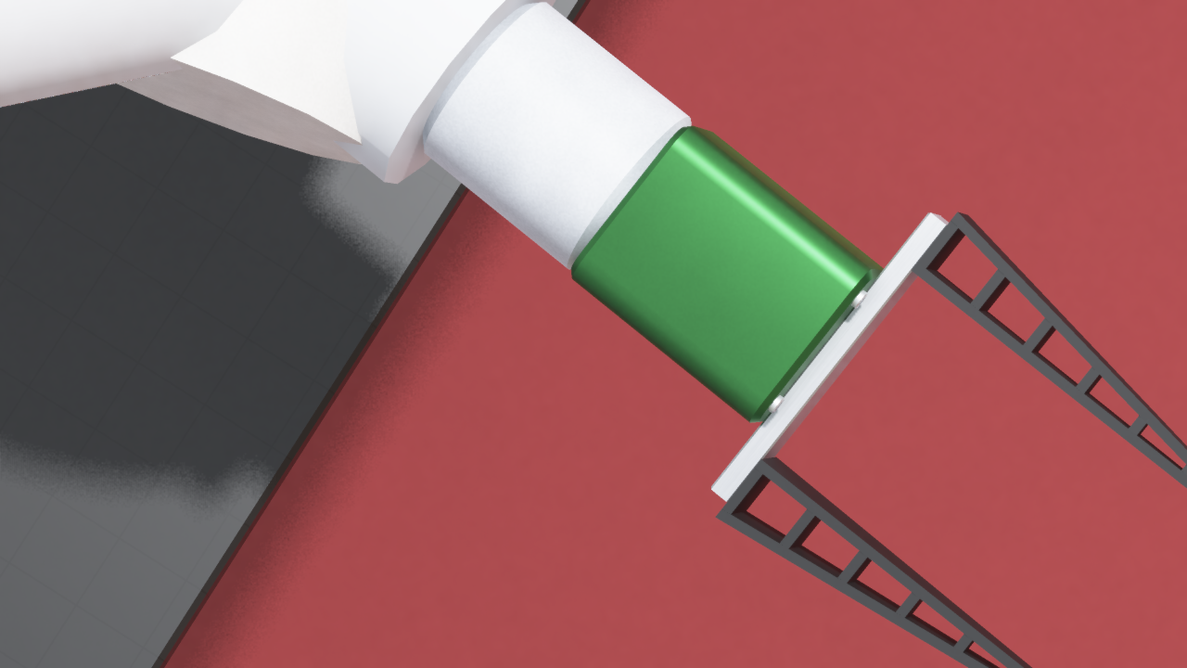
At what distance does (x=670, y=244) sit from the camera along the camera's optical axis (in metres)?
1.294

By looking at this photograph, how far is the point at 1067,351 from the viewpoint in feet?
7.143

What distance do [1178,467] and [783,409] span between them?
0.101 meters

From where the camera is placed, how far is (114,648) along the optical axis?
60.52 inches

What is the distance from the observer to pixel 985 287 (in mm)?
1293

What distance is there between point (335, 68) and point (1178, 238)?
3.090ft

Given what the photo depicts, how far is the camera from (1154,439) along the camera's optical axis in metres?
2.175

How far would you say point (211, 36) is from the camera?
4.214 feet

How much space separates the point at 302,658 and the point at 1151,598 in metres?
0.360

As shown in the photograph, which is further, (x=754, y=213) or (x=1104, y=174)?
(x=1104, y=174)

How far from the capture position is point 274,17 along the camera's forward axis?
1287 mm

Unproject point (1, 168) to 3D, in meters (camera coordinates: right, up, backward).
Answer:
(-0.180, 0.050, -1.550)

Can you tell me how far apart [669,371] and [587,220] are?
2.855 feet

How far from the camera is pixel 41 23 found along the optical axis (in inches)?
48.49

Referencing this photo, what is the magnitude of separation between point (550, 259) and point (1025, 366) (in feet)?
0.680

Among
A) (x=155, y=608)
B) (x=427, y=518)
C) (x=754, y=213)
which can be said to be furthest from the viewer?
(x=427, y=518)

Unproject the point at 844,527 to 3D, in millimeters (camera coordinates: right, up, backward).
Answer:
(64, -49, -1299)

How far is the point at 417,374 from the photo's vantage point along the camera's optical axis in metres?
2.163

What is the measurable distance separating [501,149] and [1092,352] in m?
0.159

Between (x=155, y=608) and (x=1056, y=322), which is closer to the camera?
(x=1056, y=322)

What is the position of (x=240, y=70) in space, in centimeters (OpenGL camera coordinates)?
(-8.9, 6.6, -128.4)

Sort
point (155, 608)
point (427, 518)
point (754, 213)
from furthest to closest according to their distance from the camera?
point (427, 518) → point (155, 608) → point (754, 213)

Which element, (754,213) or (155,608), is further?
(155,608)
